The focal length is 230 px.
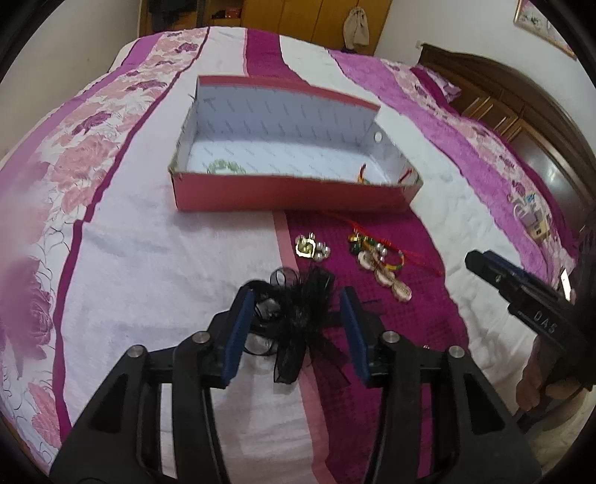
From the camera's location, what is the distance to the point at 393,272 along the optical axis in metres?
0.206

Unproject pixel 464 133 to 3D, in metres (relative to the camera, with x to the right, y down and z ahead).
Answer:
(0.762, -0.464, 0.732)

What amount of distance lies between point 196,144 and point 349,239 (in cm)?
22.4

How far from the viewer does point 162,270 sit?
0.157 meters

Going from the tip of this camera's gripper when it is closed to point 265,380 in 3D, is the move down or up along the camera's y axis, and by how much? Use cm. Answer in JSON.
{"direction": "down", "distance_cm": 6.2}

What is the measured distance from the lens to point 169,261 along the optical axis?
0.162 meters

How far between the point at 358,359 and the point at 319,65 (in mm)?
1132

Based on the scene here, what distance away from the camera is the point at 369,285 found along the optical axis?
0.192 meters

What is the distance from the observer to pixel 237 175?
17.3 cm

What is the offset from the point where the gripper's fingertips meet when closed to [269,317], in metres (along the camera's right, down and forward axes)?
(-0.015, 0.017, 0.011)

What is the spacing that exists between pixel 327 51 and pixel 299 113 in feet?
3.554

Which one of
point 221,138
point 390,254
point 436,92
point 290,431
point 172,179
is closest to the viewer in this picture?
point 290,431

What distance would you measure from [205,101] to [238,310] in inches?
10.94

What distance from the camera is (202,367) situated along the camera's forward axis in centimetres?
6.3

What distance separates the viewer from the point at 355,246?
0.692 ft

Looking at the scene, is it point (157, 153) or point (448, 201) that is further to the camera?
point (448, 201)

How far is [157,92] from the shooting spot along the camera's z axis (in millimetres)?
356

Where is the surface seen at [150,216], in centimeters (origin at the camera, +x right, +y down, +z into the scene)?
(-13.3, -1.9, 18.2)

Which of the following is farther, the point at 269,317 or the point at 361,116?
the point at 361,116

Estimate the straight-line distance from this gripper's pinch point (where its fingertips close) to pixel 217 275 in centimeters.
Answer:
7.0

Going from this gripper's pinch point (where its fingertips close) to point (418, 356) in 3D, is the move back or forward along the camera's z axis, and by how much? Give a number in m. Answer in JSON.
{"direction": "back", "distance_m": 0.070}

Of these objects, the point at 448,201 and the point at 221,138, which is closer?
the point at 221,138

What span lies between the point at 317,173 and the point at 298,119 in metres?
0.103

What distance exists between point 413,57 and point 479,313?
240.4 centimetres

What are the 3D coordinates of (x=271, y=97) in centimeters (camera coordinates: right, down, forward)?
(-3.0, -18.9, 26.8)

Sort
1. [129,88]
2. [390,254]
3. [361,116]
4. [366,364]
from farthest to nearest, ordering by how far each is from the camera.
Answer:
[129,88] > [361,116] > [390,254] > [366,364]

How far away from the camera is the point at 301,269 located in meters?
0.188
